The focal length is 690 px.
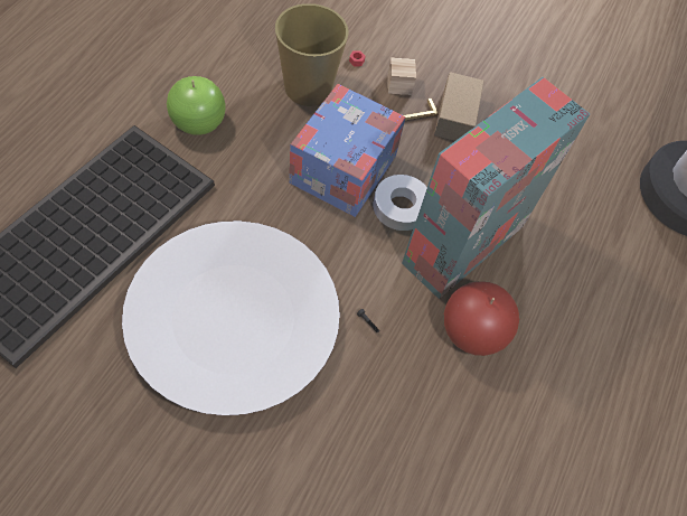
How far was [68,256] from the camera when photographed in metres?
0.76

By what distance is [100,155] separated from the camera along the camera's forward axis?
83.1cm

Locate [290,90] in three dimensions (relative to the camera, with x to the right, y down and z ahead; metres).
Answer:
(-0.069, -0.218, 0.902)

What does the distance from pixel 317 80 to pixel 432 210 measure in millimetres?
275

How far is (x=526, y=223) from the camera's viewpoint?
0.86 m

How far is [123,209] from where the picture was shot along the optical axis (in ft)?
2.60

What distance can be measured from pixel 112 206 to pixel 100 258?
6.9 centimetres

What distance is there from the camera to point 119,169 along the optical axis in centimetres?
82.0

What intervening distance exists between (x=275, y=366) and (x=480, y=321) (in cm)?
22.0

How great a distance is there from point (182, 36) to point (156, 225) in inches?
12.47

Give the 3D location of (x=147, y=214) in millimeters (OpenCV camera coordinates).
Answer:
(-225, -50, 793)

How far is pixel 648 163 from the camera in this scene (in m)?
0.89

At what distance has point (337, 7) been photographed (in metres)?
1.02

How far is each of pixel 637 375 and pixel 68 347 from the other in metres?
0.62

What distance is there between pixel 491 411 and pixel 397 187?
0.29 metres

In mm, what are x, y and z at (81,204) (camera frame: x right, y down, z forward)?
(-299, -61, 791)

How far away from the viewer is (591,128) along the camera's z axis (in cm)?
94.6

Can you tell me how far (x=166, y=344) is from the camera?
0.73 m
